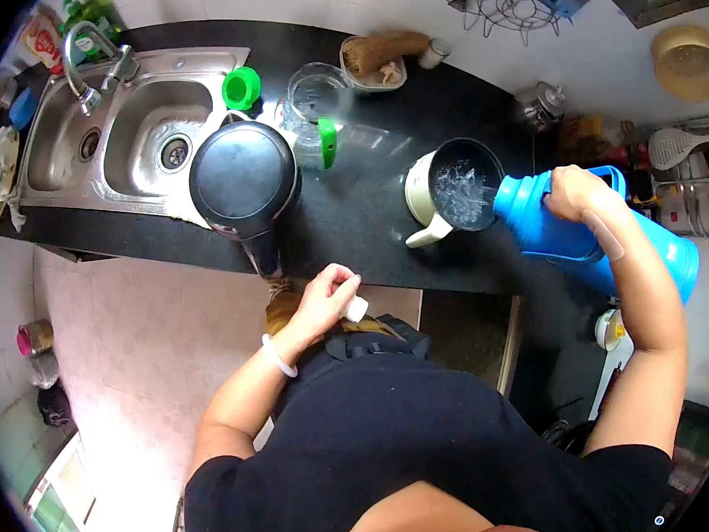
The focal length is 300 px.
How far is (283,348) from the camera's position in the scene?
0.374m

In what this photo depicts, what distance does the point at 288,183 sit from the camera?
0.316 metres

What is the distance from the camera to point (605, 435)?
160mm

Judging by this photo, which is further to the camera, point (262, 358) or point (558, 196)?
point (262, 358)

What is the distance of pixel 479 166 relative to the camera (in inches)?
21.44

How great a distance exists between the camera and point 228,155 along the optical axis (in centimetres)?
29.1

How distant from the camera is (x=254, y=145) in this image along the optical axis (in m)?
0.297

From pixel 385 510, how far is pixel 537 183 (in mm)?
458

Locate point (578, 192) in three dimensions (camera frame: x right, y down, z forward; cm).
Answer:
(25.0, -8.5, 25.5)

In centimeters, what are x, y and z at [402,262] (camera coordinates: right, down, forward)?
(10.0, -0.7, 61.5)

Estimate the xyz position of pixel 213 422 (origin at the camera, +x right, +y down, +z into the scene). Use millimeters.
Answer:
(-178, 185, 290)

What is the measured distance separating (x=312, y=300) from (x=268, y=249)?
105 mm

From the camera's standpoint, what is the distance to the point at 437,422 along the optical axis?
200 mm

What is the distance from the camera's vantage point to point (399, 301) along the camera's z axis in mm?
1396

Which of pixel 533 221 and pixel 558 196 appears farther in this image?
pixel 533 221

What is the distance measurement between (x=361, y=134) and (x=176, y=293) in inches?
44.26

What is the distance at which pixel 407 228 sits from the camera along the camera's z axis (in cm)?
60.5

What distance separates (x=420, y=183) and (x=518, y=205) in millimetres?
183

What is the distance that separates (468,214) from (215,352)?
47.43 inches

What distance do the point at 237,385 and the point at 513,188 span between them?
1.618 ft
